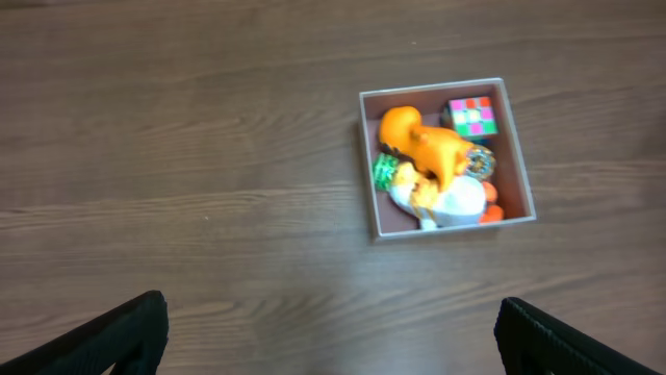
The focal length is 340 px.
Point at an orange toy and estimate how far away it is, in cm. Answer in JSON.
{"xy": [435, 147], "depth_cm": 43.6}
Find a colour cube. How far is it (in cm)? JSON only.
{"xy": [470, 110], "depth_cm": 47.2}
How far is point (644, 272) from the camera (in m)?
0.470
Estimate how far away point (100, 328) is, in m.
0.070
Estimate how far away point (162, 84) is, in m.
0.562
